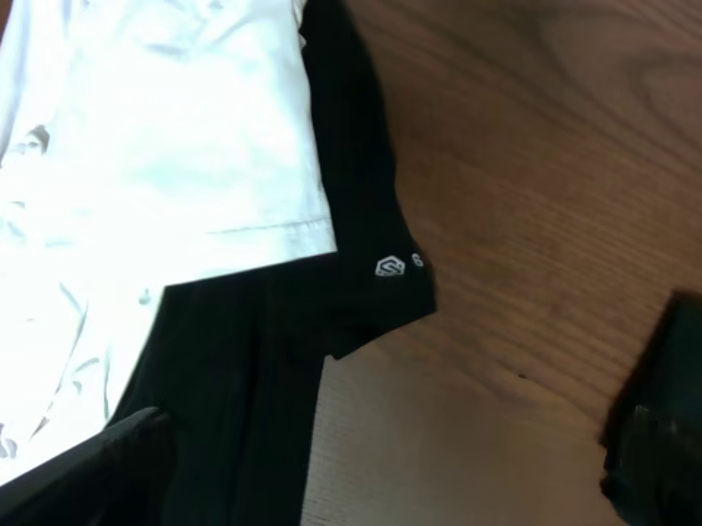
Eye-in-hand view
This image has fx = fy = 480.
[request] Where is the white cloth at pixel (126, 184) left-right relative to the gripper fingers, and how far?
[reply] 15.6 cm left
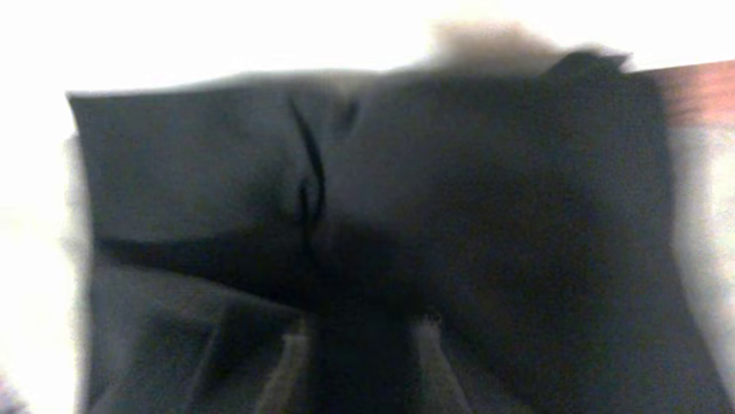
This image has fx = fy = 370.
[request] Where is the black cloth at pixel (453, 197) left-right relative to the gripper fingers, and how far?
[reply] 4.7 cm right
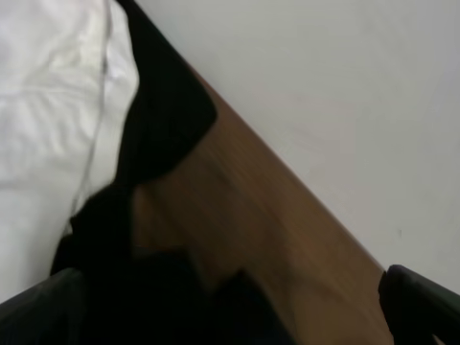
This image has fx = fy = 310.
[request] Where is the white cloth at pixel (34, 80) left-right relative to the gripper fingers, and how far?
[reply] 12.1 cm left
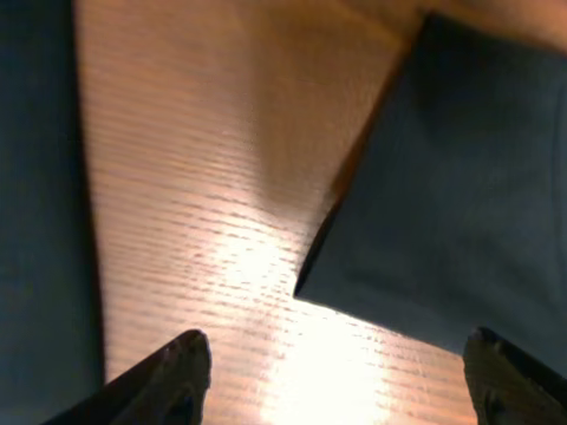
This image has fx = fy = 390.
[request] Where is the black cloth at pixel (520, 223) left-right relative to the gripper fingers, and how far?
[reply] 7.9 cm right
